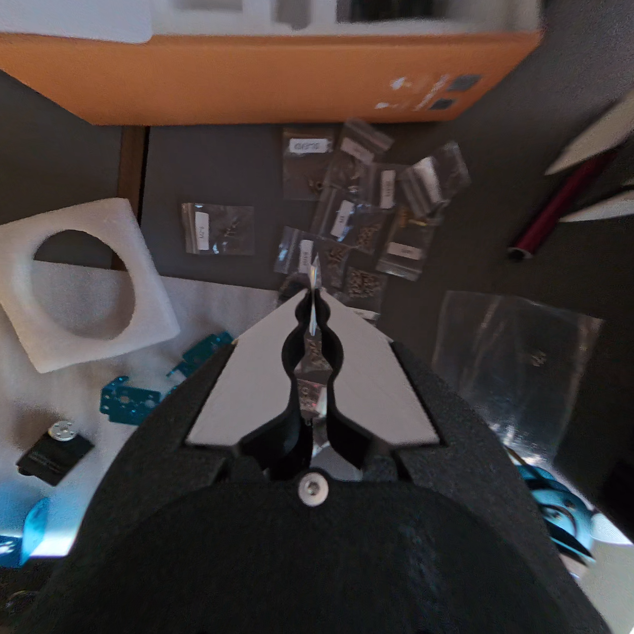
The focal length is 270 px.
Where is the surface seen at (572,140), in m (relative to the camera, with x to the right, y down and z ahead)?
(0.227, -0.157, 0.237)

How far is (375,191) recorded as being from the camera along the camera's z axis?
0.761 feet

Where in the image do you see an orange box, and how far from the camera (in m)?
[274, 79], 0.158 m

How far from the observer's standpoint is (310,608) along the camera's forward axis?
38 mm

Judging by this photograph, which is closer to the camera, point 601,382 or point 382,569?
point 382,569

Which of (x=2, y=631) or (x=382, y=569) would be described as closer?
(x=382, y=569)

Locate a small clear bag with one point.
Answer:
(314, 360)

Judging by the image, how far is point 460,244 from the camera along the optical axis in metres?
0.25

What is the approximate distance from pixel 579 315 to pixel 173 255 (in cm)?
40.5

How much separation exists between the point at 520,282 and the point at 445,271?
0.262ft

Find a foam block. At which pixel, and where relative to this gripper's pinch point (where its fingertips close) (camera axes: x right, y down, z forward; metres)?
(86, 285), offset (-0.198, -0.013, 0.075)

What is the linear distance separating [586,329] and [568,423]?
115mm

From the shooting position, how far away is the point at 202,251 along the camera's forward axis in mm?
228

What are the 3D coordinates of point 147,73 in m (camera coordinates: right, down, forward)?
(-0.095, -0.136, 0.148)

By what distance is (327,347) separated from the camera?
110 millimetres

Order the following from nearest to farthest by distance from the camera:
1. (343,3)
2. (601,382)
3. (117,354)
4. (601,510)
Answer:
(343,3), (117,354), (601,382), (601,510)

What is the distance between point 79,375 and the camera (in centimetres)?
24.5

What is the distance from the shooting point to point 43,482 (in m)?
0.27

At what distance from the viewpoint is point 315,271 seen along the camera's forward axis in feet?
0.50

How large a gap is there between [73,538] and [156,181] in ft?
1.24
